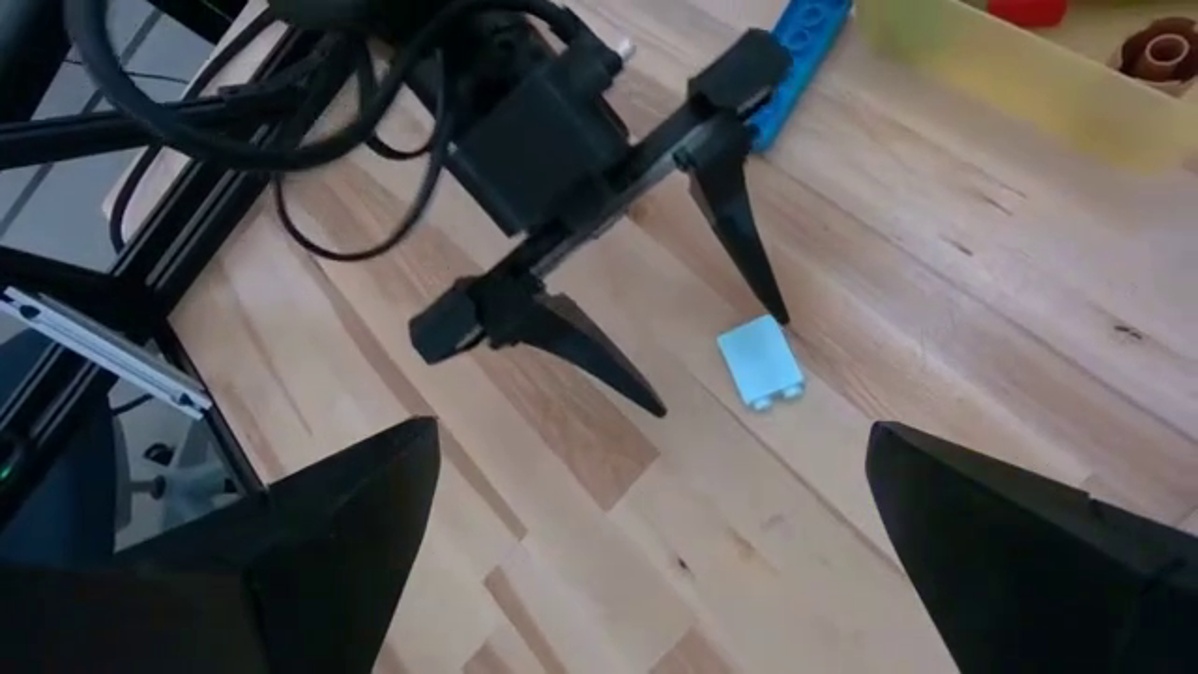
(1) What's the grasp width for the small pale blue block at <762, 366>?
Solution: 32 millimeters
